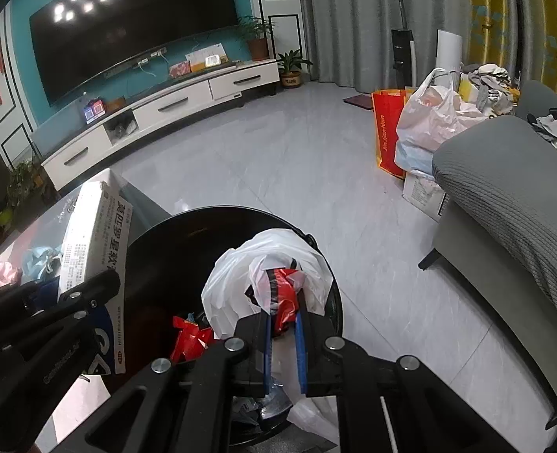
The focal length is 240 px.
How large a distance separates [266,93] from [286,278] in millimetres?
2147

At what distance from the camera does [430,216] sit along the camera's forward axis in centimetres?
73.1

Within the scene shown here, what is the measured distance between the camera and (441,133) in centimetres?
53.1

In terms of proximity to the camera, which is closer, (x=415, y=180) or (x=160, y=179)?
(x=415, y=180)

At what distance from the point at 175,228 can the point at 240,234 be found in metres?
0.071

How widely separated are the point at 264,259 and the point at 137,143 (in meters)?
1.876

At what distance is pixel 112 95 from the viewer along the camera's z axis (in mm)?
1355

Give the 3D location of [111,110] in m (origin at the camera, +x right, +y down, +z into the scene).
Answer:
(-1.194, -0.837, 1.272)

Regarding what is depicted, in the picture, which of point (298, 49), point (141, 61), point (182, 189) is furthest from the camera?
point (298, 49)

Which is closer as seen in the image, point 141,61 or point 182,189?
point 182,189

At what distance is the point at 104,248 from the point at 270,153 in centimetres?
109.5

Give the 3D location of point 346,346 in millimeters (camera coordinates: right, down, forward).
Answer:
(24, 41, 74)

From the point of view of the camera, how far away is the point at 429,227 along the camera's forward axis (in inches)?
28.02

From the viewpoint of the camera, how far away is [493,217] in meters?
0.291

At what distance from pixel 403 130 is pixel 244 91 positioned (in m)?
1.540

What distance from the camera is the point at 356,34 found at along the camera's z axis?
1.463 metres

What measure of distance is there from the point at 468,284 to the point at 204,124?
180.8 cm

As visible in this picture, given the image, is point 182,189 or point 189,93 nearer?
point 182,189

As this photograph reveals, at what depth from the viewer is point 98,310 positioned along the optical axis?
11.2 centimetres

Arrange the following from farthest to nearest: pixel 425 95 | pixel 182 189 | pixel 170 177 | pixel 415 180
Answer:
pixel 170 177 > pixel 182 189 > pixel 415 180 > pixel 425 95

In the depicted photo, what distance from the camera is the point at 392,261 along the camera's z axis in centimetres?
65.1

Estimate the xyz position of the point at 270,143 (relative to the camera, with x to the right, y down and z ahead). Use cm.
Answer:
(-4.6, -44.0, 123.7)

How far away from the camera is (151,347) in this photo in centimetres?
23.7
